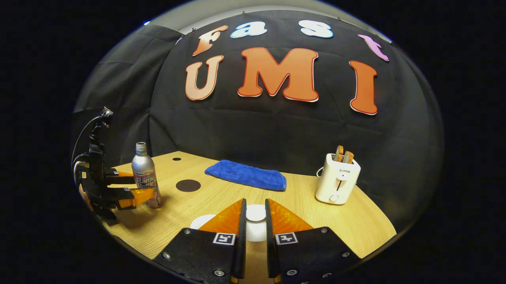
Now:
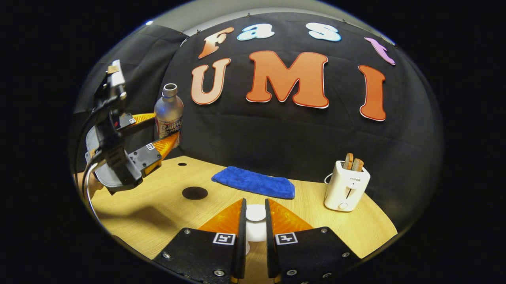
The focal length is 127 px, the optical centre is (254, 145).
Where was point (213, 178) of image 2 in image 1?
[206, 171]
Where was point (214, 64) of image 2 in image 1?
[207, 61]
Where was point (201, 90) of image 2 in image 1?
[195, 86]
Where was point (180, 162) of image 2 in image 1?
[174, 157]
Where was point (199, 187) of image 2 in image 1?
[192, 179]
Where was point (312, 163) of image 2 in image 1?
[303, 156]
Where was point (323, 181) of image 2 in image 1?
[315, 174]
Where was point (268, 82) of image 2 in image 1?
[259, 77]
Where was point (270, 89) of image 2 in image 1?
[261, 84]
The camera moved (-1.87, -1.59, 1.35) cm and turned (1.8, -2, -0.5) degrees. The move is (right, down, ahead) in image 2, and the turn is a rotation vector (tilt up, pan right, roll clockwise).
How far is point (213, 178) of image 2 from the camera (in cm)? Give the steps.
Same point in image 1: (206, 171)
Lens distortion: too large to triangulate
Estimated depth ≈ 51.8 cm
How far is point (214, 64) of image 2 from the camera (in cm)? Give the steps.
Same point in image 1: (207, 61)
Lens distortion: too large to triangulate
Estimated depth ≈ 62.6 cm
